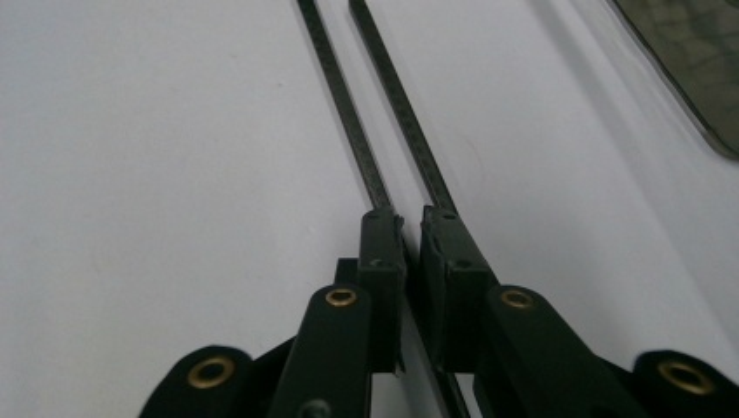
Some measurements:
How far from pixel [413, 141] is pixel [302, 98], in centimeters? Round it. 4 cm
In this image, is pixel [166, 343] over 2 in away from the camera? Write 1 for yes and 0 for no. 1
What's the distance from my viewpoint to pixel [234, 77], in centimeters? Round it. 14 cm
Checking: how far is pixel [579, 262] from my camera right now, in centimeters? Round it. 11 cm
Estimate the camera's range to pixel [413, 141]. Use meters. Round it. 0.13 m
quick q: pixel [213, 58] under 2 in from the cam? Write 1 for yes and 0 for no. 0
